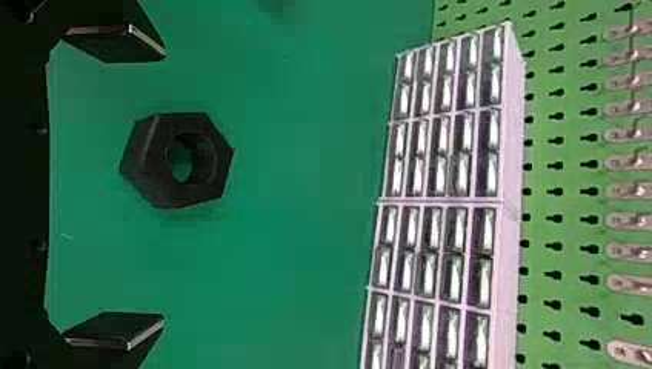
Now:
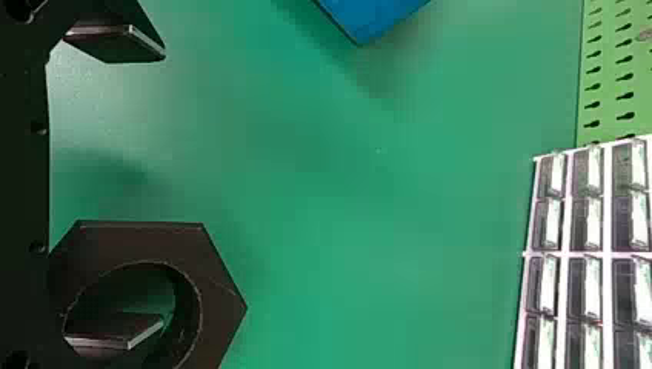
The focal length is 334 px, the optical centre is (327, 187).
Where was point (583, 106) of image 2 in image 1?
[437, 9]
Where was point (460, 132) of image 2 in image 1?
[341, 41]
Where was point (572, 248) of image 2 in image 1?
[414, 115]
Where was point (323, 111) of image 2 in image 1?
[248, 36]
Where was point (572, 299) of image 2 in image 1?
[412, 145]
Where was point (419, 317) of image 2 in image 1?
[322, 163]
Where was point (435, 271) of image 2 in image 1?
[330, 136]
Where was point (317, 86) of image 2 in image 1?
[241, 19]
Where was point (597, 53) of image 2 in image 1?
out of view
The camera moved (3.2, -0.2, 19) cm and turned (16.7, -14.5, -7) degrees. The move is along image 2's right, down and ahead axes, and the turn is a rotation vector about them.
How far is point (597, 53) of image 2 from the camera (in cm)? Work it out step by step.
In image 1: out of view, so can't triangulate
Estimated depth ≈ 71.0 cm
